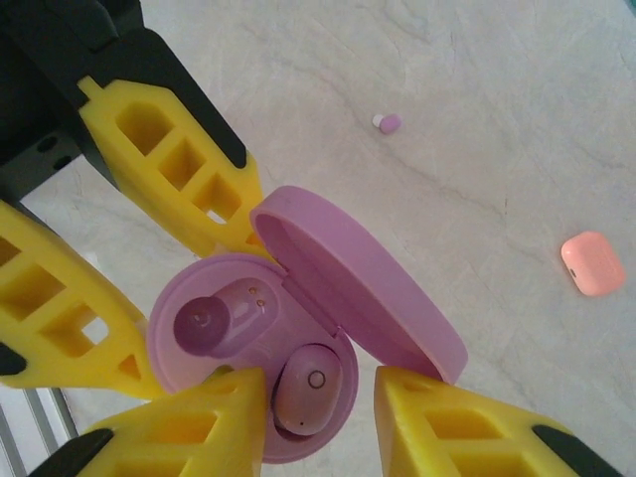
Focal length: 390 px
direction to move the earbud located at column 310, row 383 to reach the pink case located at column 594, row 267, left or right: right
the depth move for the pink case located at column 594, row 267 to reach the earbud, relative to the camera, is closer
